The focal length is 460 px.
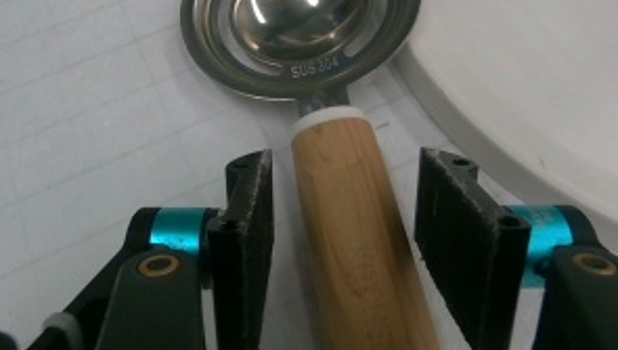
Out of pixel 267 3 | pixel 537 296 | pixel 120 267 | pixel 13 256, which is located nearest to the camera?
pixel 120 267

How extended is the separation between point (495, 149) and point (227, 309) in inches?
3.25

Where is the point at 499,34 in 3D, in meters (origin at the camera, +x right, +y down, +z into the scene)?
(0.055, -0.041, 0.132)

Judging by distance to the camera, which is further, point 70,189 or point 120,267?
point 70,189

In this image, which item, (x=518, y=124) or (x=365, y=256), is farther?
(x=518, y=124)

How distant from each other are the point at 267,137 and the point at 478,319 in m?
0.08

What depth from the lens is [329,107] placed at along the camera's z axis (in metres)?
0.11

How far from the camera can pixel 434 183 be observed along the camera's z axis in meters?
0.09

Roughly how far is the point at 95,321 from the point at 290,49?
0.303 feet

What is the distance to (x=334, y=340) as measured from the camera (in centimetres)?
9.6

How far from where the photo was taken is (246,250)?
0.07 meters

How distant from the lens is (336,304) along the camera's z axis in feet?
0.32

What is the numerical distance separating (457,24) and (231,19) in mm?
68

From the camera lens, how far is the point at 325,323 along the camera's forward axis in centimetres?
9.9

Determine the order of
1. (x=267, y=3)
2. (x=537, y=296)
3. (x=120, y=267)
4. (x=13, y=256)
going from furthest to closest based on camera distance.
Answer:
(x=267, y=3), (x=13, y=256), (x=537, y=296), (x=120, y=267)

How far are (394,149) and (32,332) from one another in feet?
0.34

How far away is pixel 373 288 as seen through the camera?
0.10 m

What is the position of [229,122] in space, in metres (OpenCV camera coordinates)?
(-0.024, -0.016, 0.135)

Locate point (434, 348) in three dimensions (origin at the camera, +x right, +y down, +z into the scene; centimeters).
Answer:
(2.6, 3.6, 9.5)

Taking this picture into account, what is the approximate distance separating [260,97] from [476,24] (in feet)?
0.22

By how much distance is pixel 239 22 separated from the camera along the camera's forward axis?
14.0cm

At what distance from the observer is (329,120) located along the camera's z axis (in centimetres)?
11.0

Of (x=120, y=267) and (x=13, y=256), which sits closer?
(x=120, y=267)
